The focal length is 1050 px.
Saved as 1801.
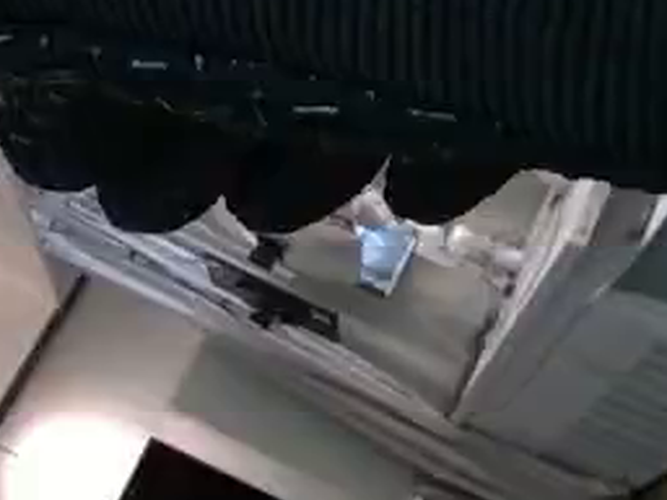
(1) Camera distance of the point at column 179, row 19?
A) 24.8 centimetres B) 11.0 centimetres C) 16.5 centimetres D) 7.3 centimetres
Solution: D
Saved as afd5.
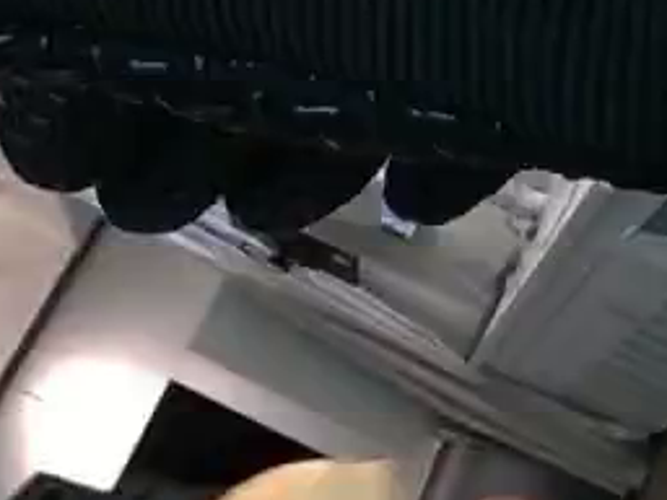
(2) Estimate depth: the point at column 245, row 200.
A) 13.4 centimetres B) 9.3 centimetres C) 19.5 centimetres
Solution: A
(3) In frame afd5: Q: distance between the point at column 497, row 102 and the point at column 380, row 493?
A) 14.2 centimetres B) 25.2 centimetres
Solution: A
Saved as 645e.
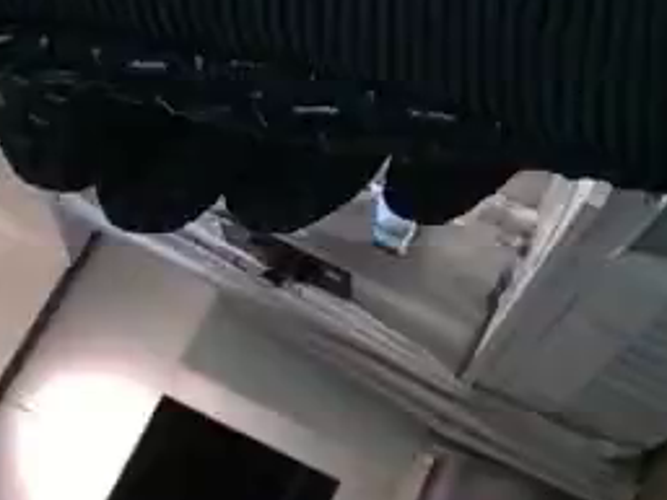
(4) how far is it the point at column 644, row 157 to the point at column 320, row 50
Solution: 2.2 centimetres
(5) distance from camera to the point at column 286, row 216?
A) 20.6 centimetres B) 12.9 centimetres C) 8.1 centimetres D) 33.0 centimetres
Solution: B
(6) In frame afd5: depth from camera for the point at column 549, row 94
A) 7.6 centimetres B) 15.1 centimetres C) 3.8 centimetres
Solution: A
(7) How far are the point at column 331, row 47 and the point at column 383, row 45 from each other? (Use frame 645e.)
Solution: 0.4 centimetres
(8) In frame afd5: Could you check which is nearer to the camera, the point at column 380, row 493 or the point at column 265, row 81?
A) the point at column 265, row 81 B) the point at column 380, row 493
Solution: A
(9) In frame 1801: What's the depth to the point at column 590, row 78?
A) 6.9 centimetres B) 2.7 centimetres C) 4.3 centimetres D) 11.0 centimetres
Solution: A
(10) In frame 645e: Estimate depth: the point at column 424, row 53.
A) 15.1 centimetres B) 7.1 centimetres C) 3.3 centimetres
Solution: B
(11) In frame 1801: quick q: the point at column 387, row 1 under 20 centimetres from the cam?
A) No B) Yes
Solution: B
